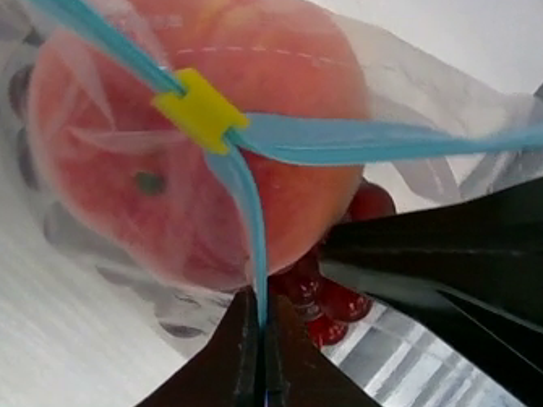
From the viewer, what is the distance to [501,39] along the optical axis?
0.369m

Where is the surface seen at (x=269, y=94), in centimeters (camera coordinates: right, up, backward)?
(0.0, 2.2, -12.7)

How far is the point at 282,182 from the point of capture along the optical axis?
0.132 m

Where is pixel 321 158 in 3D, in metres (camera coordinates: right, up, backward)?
(0.010, 0.009, -0.124)

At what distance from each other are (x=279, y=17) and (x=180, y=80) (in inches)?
1.36

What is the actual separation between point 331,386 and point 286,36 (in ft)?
0.253

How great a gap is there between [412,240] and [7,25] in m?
0.178

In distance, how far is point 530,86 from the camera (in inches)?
15.29

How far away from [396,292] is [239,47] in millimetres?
65

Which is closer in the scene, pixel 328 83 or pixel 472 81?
pixel 328 83

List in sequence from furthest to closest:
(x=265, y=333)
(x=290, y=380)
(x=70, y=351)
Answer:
(x=70, y=351)
(x=265, y=333)
(x=290, y=380)

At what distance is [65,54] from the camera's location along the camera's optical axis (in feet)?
0.435

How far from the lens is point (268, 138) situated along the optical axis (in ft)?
0.394

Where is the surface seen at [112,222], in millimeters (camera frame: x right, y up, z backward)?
(-37, -5, -148)

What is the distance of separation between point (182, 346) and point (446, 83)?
0.657ft

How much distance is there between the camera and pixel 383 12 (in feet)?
1.056

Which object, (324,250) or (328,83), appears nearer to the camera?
(328,83)

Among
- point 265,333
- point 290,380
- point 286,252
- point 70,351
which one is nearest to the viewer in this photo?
point 290,380

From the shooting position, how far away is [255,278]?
0.134 meters

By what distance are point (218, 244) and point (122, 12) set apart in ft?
0.176

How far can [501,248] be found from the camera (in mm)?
117

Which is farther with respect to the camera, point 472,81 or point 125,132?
point 472,81

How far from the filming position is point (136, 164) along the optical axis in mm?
137
